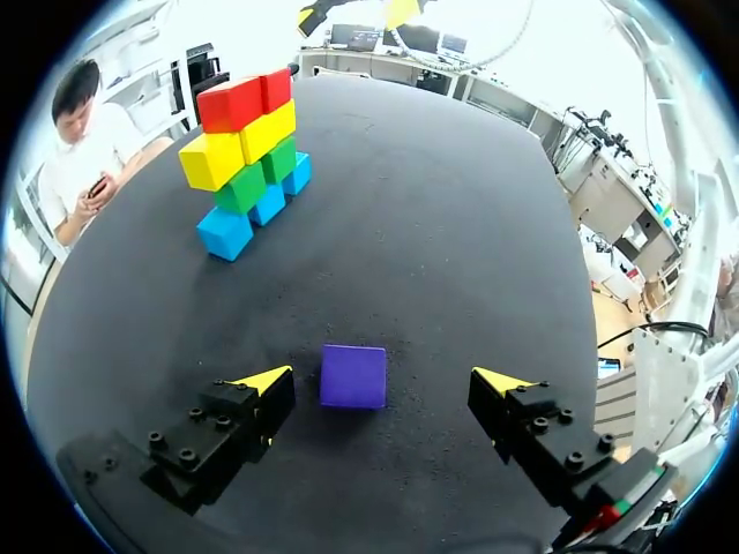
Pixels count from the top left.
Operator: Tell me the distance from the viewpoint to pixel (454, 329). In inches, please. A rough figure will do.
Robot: Roughly 6 in.
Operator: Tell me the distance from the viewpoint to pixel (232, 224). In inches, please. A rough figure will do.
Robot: Roughly 6 in.
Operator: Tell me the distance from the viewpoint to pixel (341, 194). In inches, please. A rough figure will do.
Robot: Roughly 9 in.
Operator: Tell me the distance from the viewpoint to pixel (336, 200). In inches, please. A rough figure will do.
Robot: Roughly 8 in.
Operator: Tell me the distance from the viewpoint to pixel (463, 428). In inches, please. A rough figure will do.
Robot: Roughly 5 in.
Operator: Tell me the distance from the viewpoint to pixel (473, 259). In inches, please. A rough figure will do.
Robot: Roughly 8 in.
